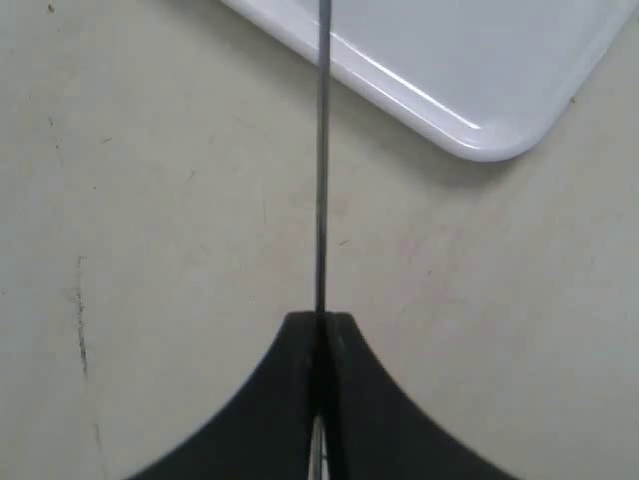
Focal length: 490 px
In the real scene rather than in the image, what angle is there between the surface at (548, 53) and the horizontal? 0°.
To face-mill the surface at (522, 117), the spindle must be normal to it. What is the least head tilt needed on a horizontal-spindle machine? 64°.
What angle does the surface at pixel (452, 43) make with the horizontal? 0°.
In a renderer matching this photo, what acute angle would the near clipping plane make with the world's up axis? 81°.
